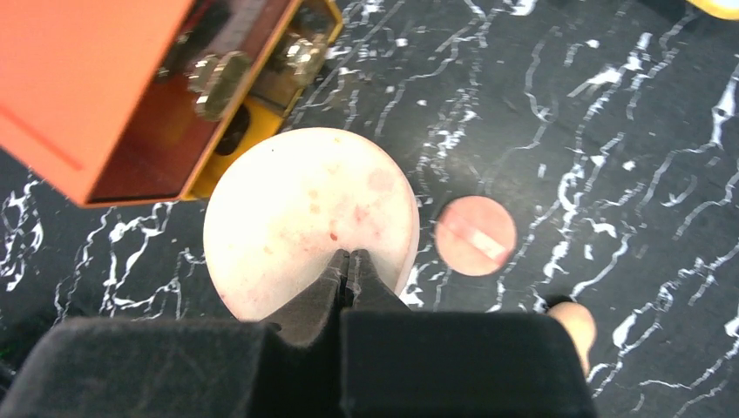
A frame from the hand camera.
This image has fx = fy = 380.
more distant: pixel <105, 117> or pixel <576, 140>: pixel <576, 140>
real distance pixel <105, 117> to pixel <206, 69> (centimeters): 5.0
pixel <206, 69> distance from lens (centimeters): 18.5
